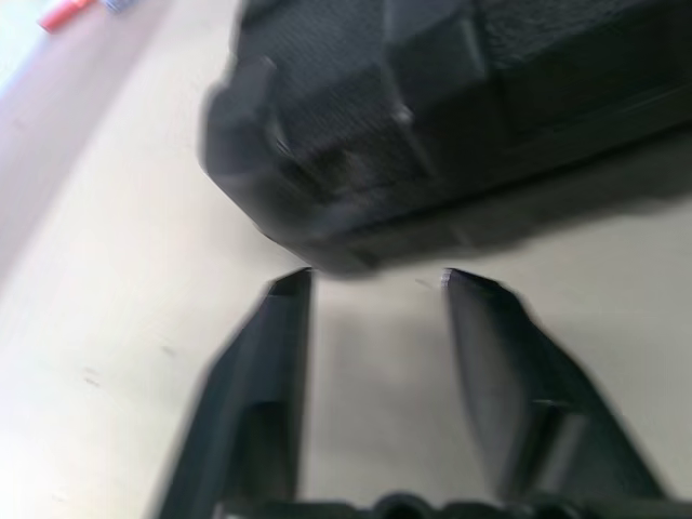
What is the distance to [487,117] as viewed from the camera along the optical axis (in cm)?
7.7

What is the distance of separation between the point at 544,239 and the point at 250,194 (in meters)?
0.07

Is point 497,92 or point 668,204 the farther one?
point 668,204

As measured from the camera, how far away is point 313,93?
0.09 meters

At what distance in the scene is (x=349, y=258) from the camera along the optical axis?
116mm

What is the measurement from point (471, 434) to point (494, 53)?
2.66 inches

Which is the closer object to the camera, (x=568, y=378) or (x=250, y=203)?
(x=568, y=378)

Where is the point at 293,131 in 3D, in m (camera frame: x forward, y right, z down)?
(0.090, -0.011, -0.027)

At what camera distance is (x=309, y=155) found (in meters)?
0.09

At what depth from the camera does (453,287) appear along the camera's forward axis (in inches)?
3.97

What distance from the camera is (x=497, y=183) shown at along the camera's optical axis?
0.09 meters

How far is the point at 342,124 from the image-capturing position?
8.4 cm

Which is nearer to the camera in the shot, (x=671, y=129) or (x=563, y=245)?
(x=671, y=129)

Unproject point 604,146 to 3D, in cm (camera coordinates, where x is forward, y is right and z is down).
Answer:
(8.4, 5.2, -2.3)

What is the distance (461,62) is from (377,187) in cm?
3.3

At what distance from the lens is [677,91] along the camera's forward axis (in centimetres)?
7.4

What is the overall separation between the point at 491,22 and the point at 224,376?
0.244ft

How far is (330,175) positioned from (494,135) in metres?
0.04

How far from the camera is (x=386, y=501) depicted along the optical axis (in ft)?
0.20

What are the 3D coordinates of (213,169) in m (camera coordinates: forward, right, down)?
(0.103, -0.032, -0.022)
